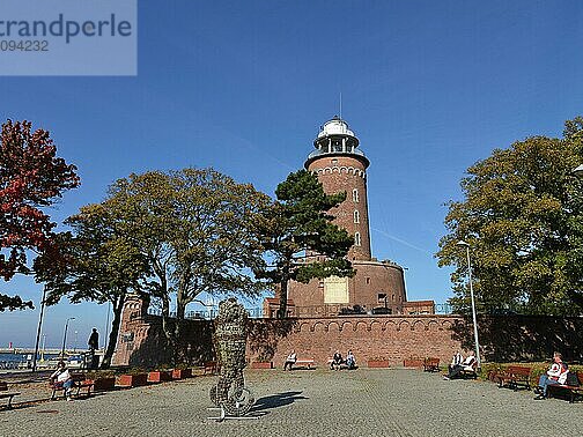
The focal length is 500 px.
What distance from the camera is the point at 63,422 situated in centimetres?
1288

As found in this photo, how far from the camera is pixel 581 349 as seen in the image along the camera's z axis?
3738 cm

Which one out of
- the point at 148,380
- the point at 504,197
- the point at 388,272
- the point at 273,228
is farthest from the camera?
the point at 388,272

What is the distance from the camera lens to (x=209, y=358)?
38.3m

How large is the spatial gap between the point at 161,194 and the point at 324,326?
16720mm

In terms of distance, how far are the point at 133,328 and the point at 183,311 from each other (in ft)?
46.5

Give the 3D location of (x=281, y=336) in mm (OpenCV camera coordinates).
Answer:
(-754, 9228, 39074)

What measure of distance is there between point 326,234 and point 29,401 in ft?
73.9

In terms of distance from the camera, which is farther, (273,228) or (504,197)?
(273,228)

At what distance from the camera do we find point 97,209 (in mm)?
29439

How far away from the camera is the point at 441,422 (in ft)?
39.8

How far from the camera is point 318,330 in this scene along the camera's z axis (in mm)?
38941

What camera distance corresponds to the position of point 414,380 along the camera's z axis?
24075 mm

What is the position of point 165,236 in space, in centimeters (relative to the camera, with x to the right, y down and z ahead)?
(-742, 107, 3004)

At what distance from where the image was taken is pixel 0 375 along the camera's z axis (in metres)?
36.0

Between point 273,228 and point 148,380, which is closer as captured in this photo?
point 148,380

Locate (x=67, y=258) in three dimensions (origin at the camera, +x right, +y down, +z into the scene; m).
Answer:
(-10.76, 1.93, 24.60)

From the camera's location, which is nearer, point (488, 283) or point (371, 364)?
point (488, 283)

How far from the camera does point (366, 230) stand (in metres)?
54.2

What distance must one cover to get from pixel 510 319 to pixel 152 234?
26413 millimetres

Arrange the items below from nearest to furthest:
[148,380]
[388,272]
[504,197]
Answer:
[148,380]
[504,197]
[388,272]

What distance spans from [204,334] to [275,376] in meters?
11.9

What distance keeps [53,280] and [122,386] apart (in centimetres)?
979
